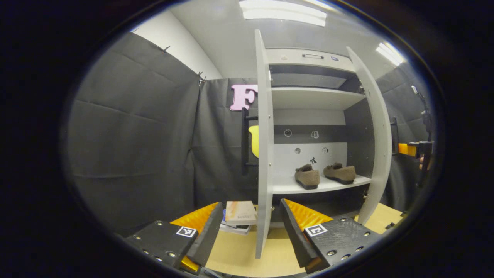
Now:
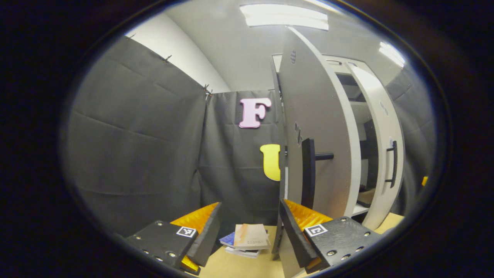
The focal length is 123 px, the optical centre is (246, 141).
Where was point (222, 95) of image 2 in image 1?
[215, 82]
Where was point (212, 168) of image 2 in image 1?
[205, 148]
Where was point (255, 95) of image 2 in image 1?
[246, 82]
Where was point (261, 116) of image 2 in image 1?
[251, 100]
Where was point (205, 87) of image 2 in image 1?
[199, 74]
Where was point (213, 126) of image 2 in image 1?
[206, 110]
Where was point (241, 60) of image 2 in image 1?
[234, 49]
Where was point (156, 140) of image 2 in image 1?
[154, 122]
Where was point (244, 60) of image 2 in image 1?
[236, 49]
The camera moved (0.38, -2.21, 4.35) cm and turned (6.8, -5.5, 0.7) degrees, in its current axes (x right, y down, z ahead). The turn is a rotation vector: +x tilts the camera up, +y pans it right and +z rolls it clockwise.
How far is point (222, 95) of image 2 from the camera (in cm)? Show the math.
Same point in image 1: (215, 82)
Lens distortion: too large to triangulate
Depth ≈ 43.7 cm
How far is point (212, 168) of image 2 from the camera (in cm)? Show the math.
Same point in image 1: (205, 148)
Lens distortion: too large to triangulate
Depth ≈ 38.9 cm
